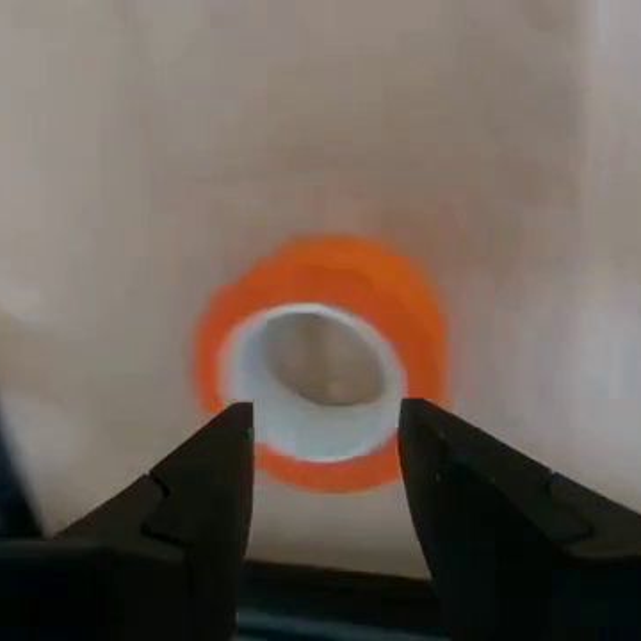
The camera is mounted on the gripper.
From the tips of the fingers, how far forward along the approach axis is the orange tape roll near [317, 362] (centimetres)? No need to be exact.
Answer:
5 centimetres
Is the gripper's aim off the orange tape roll near [317, 362] by no more than 3 centimetres?
Answer:
Yep
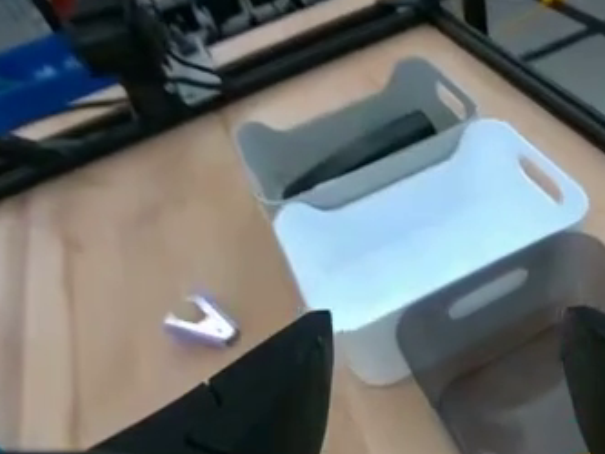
From the tips of the fingers, how far forward along the approach axis is the dark stapler (centimetres)? No need to be exact.
Answer:
41 centimetres
Is the gripper's aim off the dark stapler by no more than 3 centimetres?
Answer:
Nope
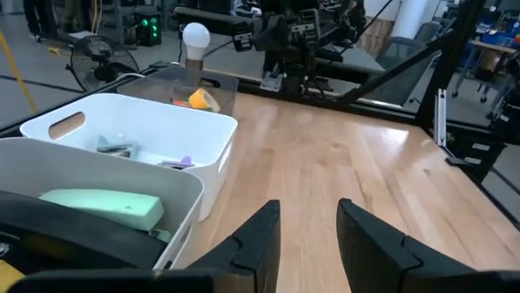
From the tips of the fingers, how far forward along the approach axis is the pale green stapler near [99, 205] (centimetres)? No need to be exact.
Answer:
11 centimetres
